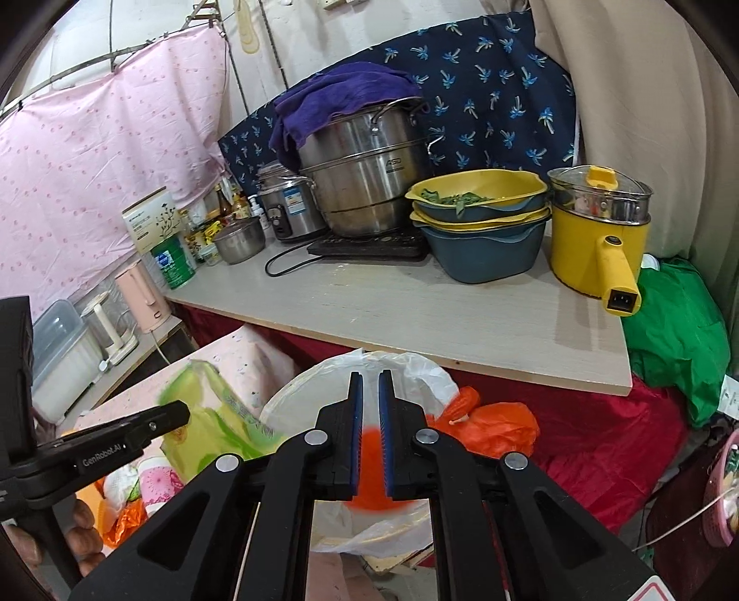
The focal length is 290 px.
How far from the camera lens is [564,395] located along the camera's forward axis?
37.8 cm

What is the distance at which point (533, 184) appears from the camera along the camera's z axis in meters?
0.388

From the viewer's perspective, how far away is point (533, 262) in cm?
41.9

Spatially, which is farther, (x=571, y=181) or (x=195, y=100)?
(x=195, y=100)

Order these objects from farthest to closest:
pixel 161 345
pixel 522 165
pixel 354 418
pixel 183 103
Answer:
1. pixel 183 103
2. pixel 161 345
3. pixel 522 165
4. pixel 354 418

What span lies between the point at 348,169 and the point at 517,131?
411mm

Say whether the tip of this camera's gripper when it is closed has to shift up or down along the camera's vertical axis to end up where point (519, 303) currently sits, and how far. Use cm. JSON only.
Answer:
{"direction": "up", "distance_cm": 4.8}

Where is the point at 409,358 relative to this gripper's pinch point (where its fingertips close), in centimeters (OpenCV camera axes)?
(4.5, 2.1, 21.3)

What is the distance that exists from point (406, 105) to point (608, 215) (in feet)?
1.239

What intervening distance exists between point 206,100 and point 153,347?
1106 millimetres

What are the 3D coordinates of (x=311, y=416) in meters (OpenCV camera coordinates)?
(-0.086, 0.151, 0.388)

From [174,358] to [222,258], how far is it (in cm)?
38.3

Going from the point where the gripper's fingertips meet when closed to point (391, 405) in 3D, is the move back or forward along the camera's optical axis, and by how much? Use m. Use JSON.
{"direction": "back", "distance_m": 0.030}

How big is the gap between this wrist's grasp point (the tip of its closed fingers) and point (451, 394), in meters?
0.178

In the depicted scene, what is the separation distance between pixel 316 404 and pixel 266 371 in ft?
0.486

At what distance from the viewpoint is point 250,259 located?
866 millimetres

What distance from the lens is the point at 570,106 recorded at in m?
0.378

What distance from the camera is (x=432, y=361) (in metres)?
0.328

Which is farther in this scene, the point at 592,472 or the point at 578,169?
the point at 592,472

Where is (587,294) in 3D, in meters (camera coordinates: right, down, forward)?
(0.322, -0.024, 0.337)

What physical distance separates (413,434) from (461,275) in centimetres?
38.2

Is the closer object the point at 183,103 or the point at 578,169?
the point at 578,169

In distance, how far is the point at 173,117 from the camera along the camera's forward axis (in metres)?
0.804

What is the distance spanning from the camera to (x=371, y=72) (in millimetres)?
381

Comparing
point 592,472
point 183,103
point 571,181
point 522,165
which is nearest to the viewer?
point 571,181

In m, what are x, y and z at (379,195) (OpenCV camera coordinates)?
(0.016, -0.221, 0.520)

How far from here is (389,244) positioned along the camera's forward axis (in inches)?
21.00
